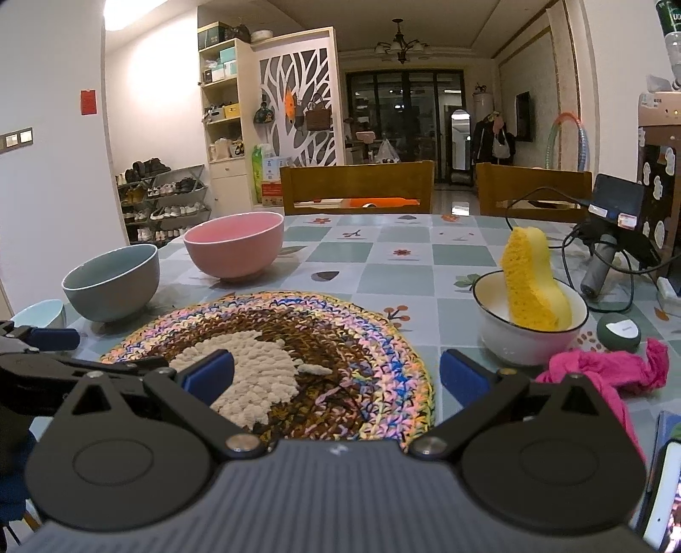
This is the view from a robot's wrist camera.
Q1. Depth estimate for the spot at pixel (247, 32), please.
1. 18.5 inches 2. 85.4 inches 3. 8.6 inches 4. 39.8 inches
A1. 2

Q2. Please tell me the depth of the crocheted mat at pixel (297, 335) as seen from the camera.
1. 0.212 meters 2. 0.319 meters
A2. 2

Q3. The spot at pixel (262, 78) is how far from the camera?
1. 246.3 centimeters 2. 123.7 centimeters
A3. 1

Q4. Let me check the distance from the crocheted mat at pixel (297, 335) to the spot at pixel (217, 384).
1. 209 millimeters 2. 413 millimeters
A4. 1

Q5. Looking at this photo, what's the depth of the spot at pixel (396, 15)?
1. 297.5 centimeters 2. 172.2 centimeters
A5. 1

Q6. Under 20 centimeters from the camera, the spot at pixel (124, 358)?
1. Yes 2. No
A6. 2

